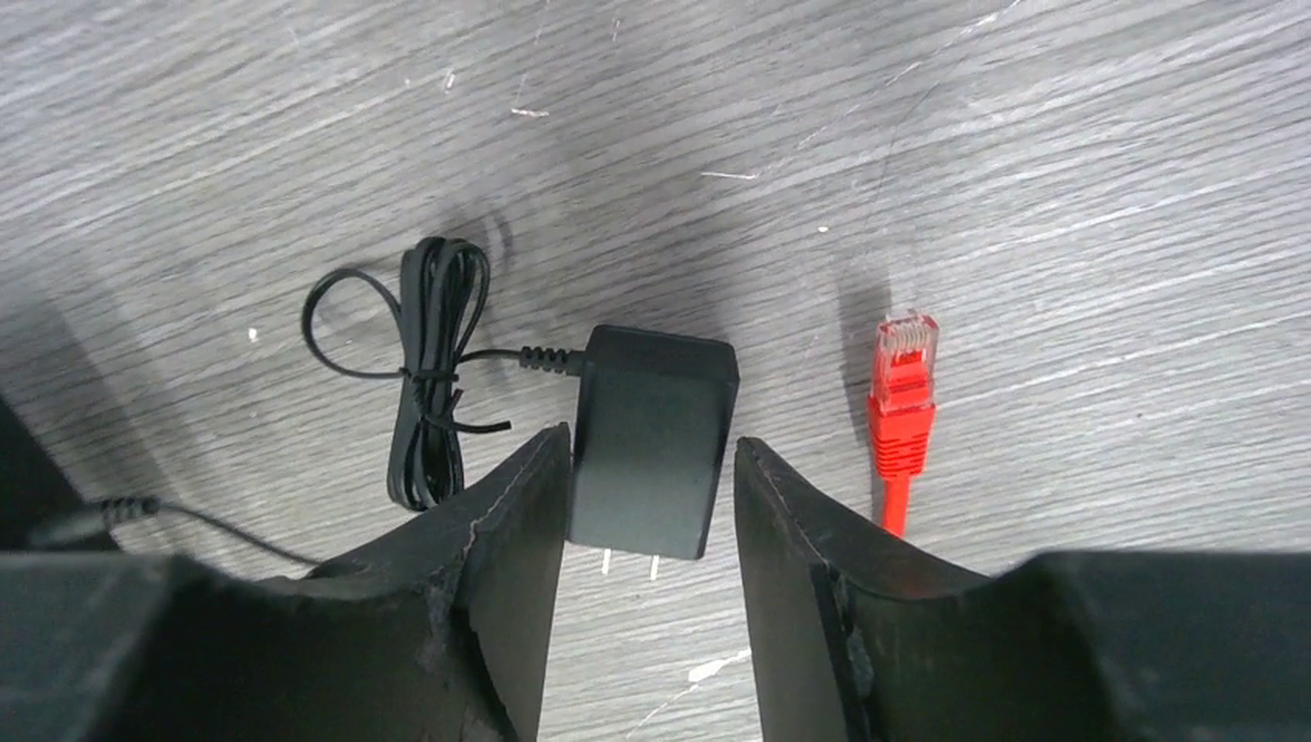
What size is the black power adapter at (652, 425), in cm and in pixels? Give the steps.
Physical size ≈ 5.2 cm
Opposite edges: (633, 550), (666, 335)
Size in the image = √((666 − 633)² + (550 − 335)²) = 218 px
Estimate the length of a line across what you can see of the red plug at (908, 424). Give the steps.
Physical size ≈ 1.4 cm
Opposite edges: (870, 423), (932, 426)
Size in the image = √((932 − 870)² + (426 − 423)²) = 62 px
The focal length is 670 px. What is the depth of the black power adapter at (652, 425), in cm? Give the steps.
Depth = focal length × physical size ÷ size in the image = 670 × 5.2 ÷ 218 = 16.0 cm
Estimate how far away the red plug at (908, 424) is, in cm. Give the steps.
Depth = focal length × physical size ÷ size in the image = 670 × 1.4 ÷ 62 = 15.1 cm
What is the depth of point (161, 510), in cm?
20.1
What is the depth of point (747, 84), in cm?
14.4
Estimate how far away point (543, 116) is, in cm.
15.0
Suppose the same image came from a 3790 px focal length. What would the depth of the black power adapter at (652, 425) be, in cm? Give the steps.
Depth = focal length × physical size ÷ size in the image = 3790 × 5.2 ÷ 218 = 90.4 cm
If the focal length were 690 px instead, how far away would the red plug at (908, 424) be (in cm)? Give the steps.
Depth = focal length × physical size ÷ size in the image = 690 × 1.4 ÷ 62 = 15.6 cm
